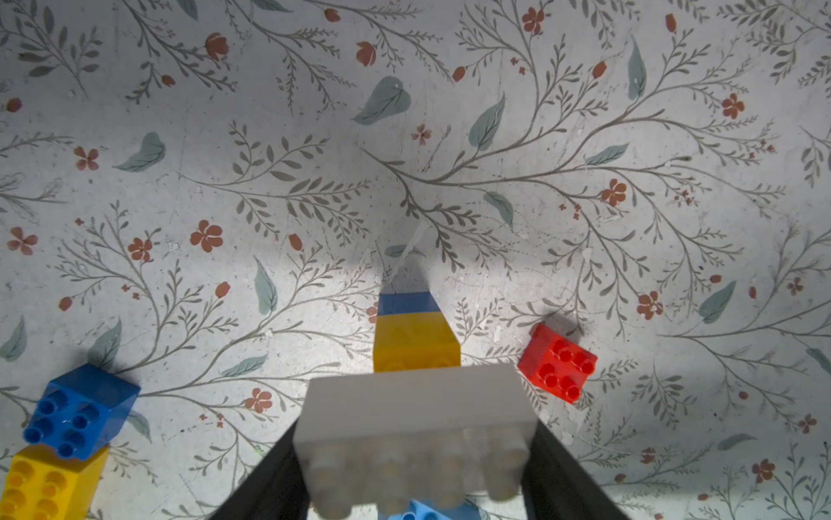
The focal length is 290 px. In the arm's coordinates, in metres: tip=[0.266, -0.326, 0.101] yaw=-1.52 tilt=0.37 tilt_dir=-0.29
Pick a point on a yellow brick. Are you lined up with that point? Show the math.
Yellow brick: at (416, 346)
Going straight down, the gripper lands at: (414, 424)
Offset right in the picture ≈ 0.004 m
Offset up in the picture ≈ 0.016 m
Picture right, in the arm's axes = (cos(yaw), sin(yaw)) = (cos(-1.52), sin(-1.52)) = (0.051, -0.999)
Picture up, in the arm's axes = (-sin(yaw), cos(yaw)) = (0.999, 0.051)
Move = offset right × picture right + offset up × picture up = 0.004 × (0.051, -0.999) + 0.016 × (0.999, 0.051) = (0.016, -0.003) m
Target = tip + move = (0.266, -0.326) + (0.016, -0.003) = (0.282, -0.329) m
Length of the move = √(0.016² + (-0.003)²) = 0.016 m
Lined up (within 0.02 m)? 0.016 < 0.02, so yes
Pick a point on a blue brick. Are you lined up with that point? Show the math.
Blue brick: at (407, 301)
Going straight down, the gripper lands at: (414, 424)
Offset right in the picture ≈ 0.005 m (measured parallel to the ground, though from here the point appears left of the landing spot)
Offset up in the picture ≈ 0.021 m
Picture right, in the arm's axes = (cos(yaw), sin(yaw)) = (cos(-1.52), sin(-1.52)) = (0.051, -0.999)
Picture up, in the arm's axes = (-sin(yaw), cos(yaw)) = (0.999, 0.051)
Move = offset right × picture right + offset up × picture up = 0.005 × (0.051, -0.999) + 0.021 × (0.999, 0.051) = (0.021, -0.004) m
Target = tip + move = (0.266, -0.326) + (0.021, -0.004) = (0.287, -0.330) m
Length of the move = √(0.021² + (-0.004)²) = 0.021 m
Lined up (within 0.02 m)? 0.021 ≥ 0.02, so no
